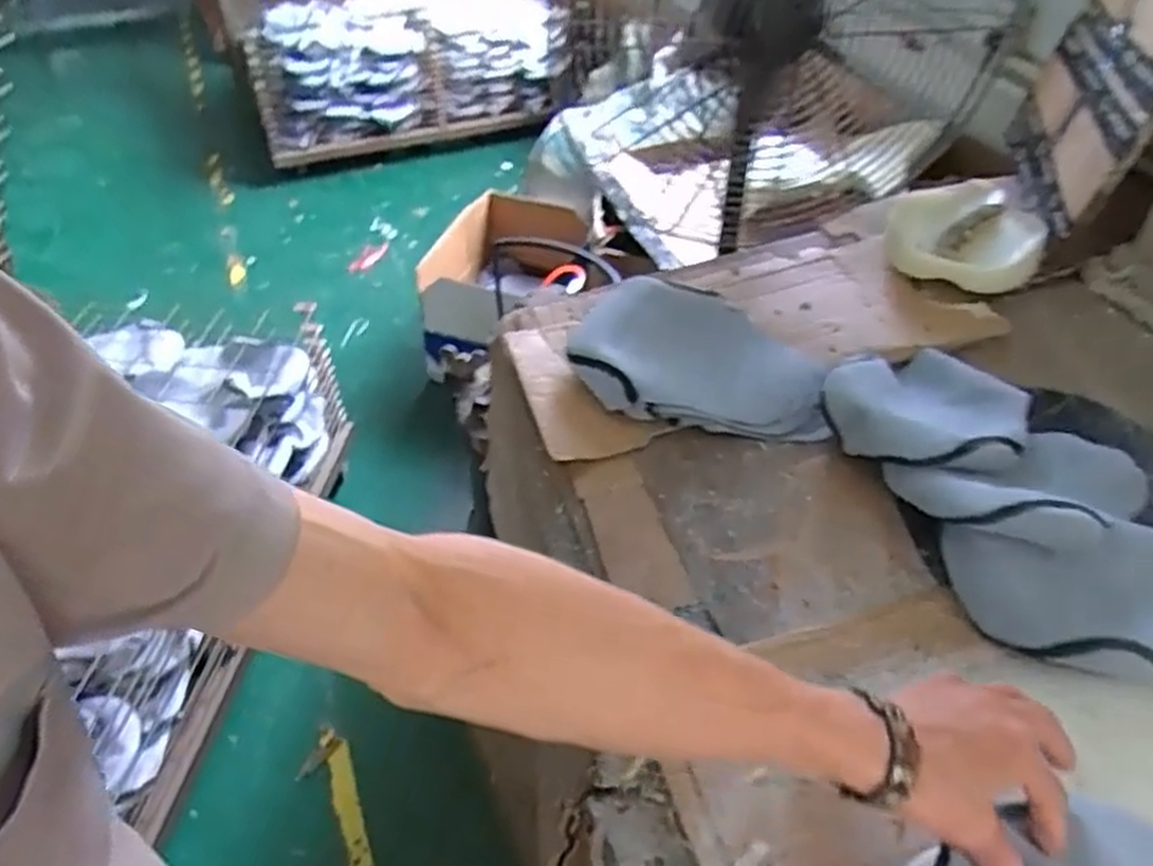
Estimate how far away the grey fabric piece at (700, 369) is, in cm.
102.4
